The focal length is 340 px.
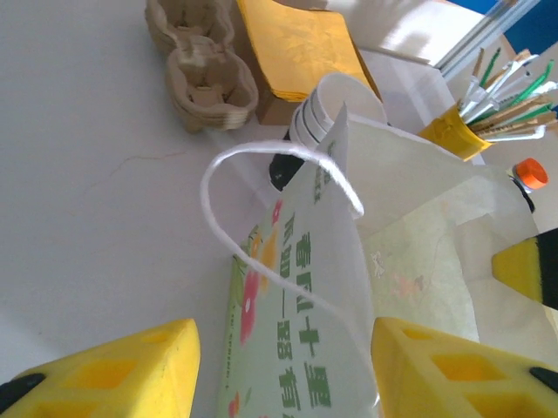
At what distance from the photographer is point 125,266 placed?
0.35 metres

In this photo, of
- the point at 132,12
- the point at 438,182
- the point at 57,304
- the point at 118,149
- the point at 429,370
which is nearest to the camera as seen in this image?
the point at 429,370

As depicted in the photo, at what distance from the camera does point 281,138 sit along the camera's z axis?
1.674 feet

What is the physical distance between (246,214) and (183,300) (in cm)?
13.0

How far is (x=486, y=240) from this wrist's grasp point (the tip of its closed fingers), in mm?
185

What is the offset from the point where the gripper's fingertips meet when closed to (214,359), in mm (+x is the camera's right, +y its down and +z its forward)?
(-67, 118, 252)

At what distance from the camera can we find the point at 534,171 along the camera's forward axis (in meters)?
0.57

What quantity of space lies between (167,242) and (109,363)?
317 millimetres

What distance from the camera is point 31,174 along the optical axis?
1.140ft

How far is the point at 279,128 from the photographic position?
0.52 m

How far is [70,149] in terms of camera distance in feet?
1.23

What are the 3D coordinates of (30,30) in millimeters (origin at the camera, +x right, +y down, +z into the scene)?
(-306, -219, 417)

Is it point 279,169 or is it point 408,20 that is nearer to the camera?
point 279,169

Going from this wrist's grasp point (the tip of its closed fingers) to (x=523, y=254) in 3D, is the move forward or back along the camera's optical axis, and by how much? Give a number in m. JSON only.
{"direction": "forward", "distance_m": 0.095}

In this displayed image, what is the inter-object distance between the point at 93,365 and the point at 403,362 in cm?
6.4

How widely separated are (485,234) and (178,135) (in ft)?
1.18

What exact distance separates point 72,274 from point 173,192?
134 mm

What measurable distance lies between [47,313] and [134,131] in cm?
22.0

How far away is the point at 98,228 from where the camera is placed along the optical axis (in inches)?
13.85

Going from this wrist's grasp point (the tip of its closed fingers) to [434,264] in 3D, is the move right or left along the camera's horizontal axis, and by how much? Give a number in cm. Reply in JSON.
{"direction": "right", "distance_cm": 10.1}

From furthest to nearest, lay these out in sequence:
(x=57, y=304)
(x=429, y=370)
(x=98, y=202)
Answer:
(x=98, y=202) → (x=57, y=304) → (x=429, y=370)

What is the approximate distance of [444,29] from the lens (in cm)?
75.4

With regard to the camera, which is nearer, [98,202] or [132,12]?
[98,202]

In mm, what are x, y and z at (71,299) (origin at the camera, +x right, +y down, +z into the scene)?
(-194, 85, 317)

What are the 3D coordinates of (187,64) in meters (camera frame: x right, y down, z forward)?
(-0.112, -0.177, 0.417)

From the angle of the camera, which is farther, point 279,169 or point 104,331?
point 279,169

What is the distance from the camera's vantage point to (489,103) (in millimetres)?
490
